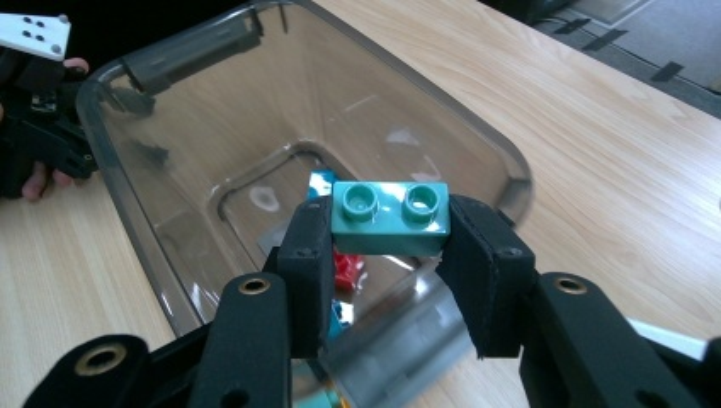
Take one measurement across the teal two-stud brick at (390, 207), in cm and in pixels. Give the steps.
Real size ≈ 2.0 cm
Endpoints: (390, 253), (391, 182)
Apparent size = sqrt((391 - 390)^2 + (253 - 182)^2) = 71 px
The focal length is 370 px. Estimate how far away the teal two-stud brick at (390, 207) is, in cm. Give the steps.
Depth = focal length * real size / apparent size = 370 * 2.0 / 71 = 10.4 cm
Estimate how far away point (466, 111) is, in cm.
18.9
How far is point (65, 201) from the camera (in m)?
0.339
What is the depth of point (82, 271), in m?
0.298
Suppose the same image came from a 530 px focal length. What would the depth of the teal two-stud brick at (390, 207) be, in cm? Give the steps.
Depth = focal length * real size / apparent size = 530 * 2.0 / 71 = 14.9 cm
